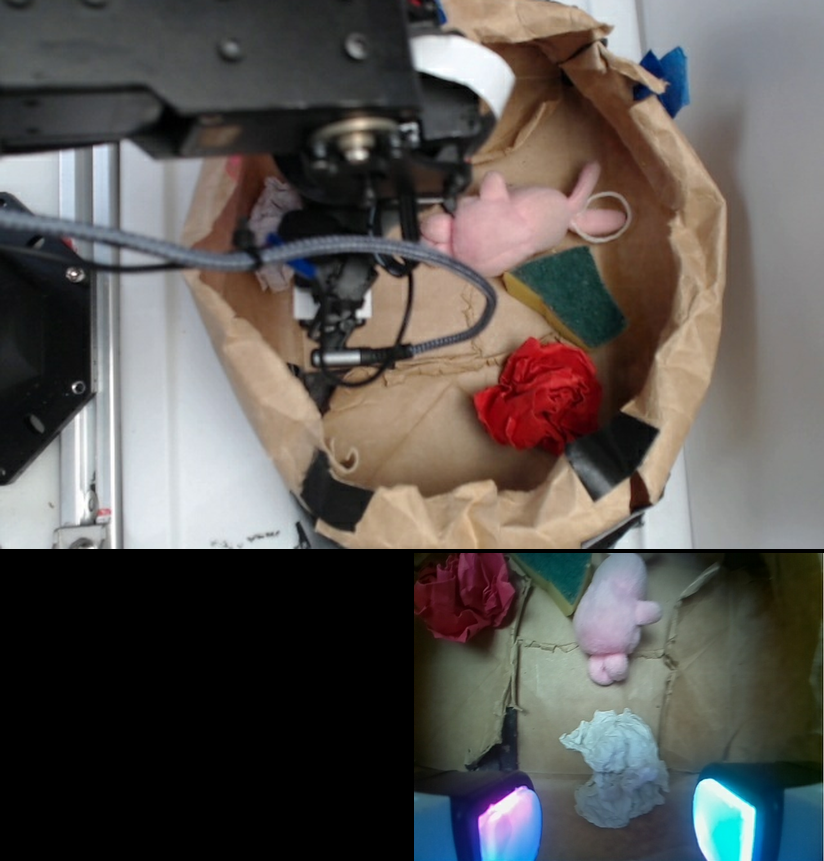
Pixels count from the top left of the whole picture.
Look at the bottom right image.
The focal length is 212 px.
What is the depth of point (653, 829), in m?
0.159
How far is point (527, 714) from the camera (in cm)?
14.9
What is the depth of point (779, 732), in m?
0.121
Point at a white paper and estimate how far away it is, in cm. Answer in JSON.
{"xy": [619, 768], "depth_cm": 10.7}
